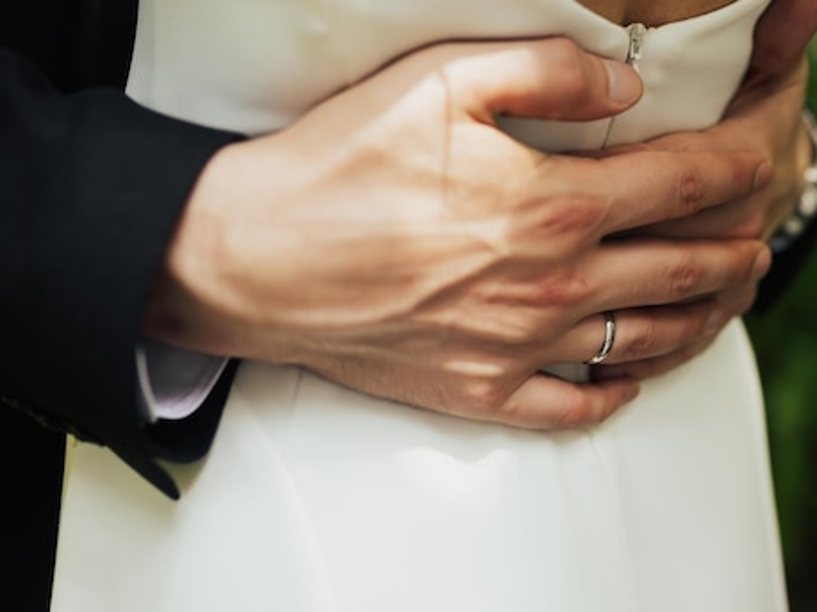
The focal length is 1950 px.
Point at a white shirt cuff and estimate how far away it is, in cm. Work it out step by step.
Position in the image: (175, 379)
Endpoints: (140, 386), (223, 370)
Size in the image = √((223 − 140)² + (386 − 370)²) = 85 px
True size ≈ 2.3 cm
Distance from the camera = focal length × true size ÷ size in the image = 1950 × 2.3 ÷ 85 = 52.8 cm
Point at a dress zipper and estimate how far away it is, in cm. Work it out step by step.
Position in the image: (632, 61)
Endpoints: (602, 148), (641, 24)
Size in the image = √((641 − 602)² + (148 − 24)²) = 130 px
True size ≈ 3.5 cm
Distance from the camera = focal length × true size ÷ size in the image = 1950 × 3.5 ÷ 130 = 52.5 cm
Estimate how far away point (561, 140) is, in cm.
53.4
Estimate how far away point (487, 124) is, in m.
0.506
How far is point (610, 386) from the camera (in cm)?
55.1
